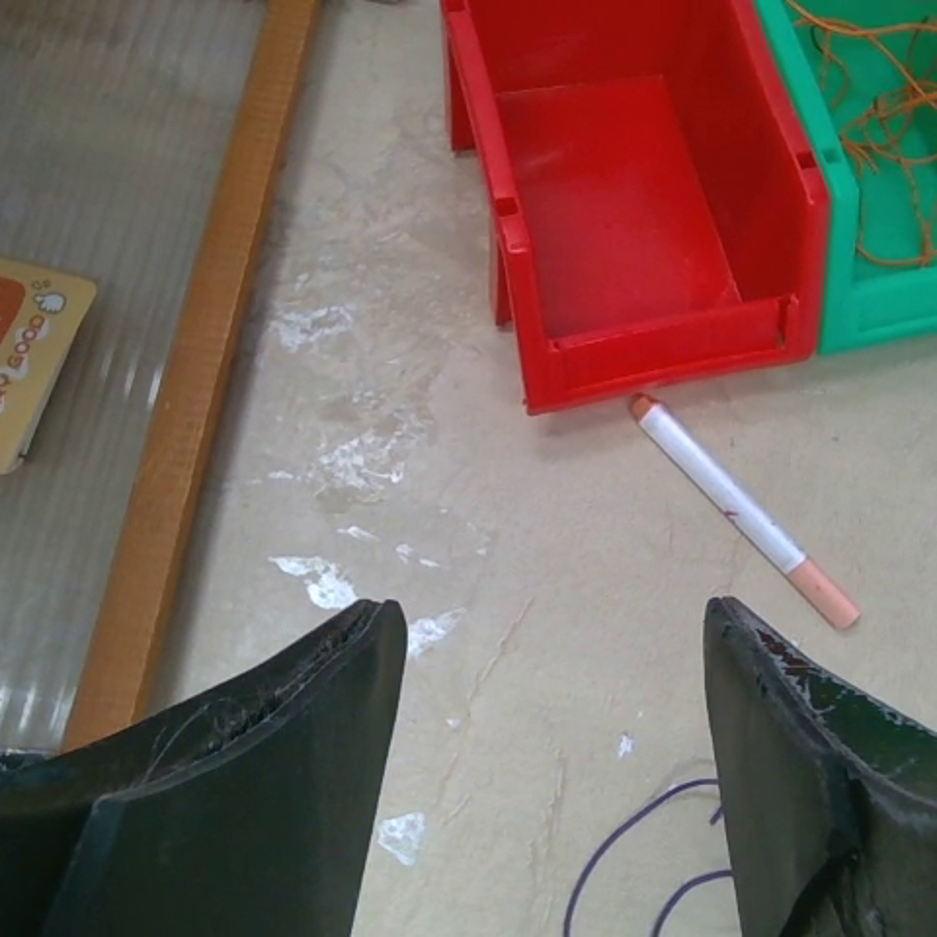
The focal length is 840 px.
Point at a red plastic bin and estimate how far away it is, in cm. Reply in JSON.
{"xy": [625, 118], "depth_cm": 39.7}
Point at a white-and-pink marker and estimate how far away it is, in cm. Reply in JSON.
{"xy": [768, 537], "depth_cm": 33.5}
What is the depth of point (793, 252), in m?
0.321
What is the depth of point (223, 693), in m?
0.096
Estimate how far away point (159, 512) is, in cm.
29.3
